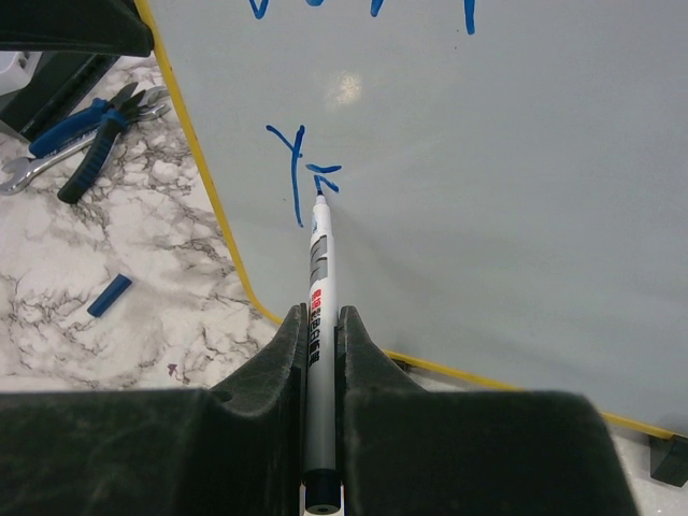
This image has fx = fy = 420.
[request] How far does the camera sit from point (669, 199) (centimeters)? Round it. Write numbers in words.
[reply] Fourteen centimetres
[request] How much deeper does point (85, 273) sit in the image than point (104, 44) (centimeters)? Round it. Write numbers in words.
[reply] Twenty-one centimetres
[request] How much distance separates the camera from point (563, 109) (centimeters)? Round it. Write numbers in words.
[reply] Thirteen centimetres
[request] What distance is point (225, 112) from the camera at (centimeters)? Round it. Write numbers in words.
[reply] Nineteen centimetres
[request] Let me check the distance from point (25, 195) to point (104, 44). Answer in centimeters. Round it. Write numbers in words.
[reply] Thirty-nine centimetres
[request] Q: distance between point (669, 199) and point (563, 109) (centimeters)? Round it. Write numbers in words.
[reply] Five centimetres
